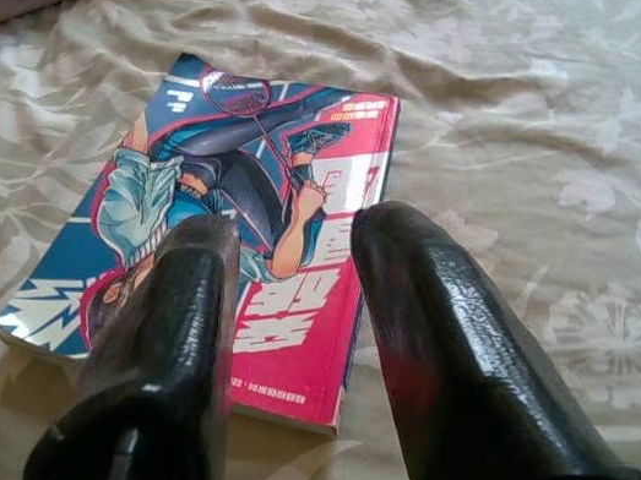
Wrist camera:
The camera depth at point 173,113 is 0.270 m.
When point 271,45 and point 25,339 are compared by camera distance, the farther is point 271,45.
In camera coordinates, point 412,108 has a depth of 0.297 m.
From the lens, point 599,15 is about 0.377 m away.
